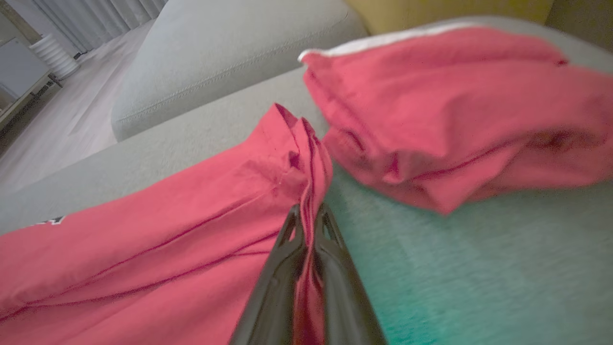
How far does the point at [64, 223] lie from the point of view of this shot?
17.3 centimeters
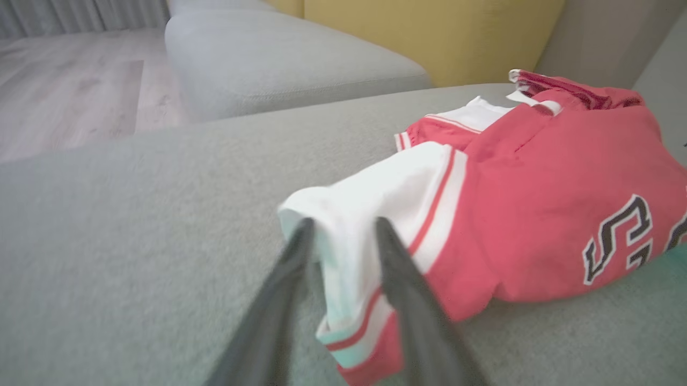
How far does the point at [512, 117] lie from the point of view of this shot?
26.4 centimeters
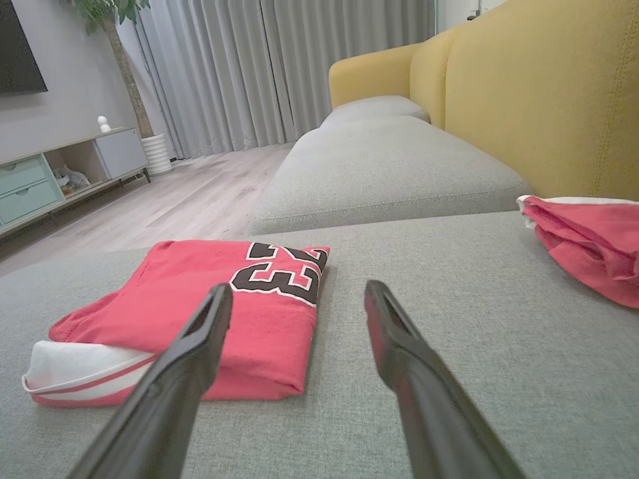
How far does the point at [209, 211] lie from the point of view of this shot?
185.4 centimeters
